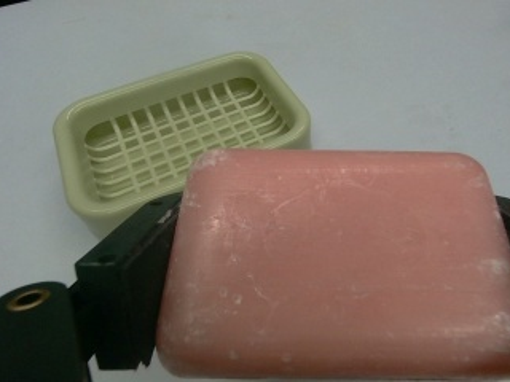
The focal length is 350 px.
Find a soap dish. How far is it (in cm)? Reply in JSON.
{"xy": [134, 131], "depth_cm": 19.6}
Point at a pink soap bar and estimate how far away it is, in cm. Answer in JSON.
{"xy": [343, 277], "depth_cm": 6.6}
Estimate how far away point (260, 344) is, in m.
0.060
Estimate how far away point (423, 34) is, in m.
0.280
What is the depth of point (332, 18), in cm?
29.3
